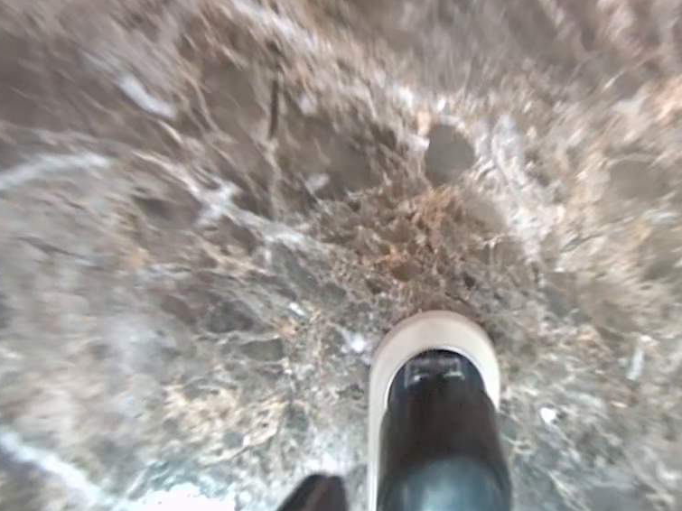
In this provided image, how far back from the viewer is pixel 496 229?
0.579ft

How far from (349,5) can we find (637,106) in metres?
0.09

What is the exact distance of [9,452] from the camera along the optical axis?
7.74 inches

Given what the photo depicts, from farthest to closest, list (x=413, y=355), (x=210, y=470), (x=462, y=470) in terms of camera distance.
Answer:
1. (x=210, y=470)
2. (x=413, y=355)
3. (x=462, y=470)

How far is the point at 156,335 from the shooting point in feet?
0.62

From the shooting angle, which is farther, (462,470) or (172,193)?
(172,193)

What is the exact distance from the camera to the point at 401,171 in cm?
17.7

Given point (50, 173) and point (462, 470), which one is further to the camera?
point (50, 173)

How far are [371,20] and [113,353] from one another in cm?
10.9

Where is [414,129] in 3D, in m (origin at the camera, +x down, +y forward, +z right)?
(-0.034, 0.175, 0.021)

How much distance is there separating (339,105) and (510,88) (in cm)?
5.0

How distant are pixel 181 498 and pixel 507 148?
0.13 metres

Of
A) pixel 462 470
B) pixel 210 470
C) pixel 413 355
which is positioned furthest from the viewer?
pixel 210 470

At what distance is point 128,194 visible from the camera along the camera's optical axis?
0.607 feet

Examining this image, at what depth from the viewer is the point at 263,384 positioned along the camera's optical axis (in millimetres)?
188

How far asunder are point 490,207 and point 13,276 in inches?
4.96

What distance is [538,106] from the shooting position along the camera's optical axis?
0.17m

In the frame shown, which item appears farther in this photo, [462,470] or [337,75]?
[337,75]

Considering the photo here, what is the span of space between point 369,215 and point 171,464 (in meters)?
0.08

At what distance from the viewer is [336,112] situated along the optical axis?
177 millimetres

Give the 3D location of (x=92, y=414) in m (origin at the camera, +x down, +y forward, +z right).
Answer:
(0.037, 0.194, -0.061)

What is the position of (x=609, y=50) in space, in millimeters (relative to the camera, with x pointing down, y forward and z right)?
(-58, 166, 80)

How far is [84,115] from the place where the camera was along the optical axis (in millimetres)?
184
